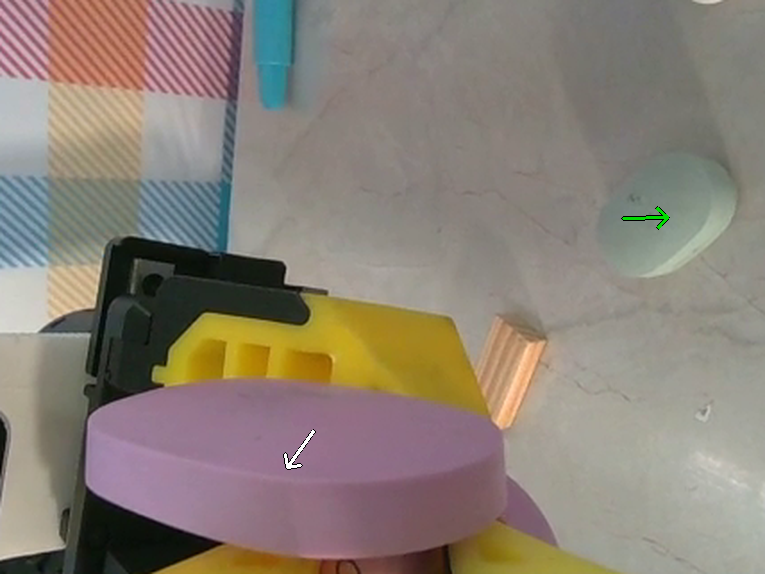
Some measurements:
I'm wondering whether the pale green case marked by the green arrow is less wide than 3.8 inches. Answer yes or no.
Yes
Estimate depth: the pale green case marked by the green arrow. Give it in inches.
The camera sees the pale green case marked by the green arrow at a depth of 11.2 inches.
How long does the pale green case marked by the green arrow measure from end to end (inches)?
The true length of the pale green case marked by the green arrow, not its pixel size, is 2.3 inches.
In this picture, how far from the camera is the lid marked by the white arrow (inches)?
The distance from the camera to the lid marked by the white arrow is 2.8 inches.
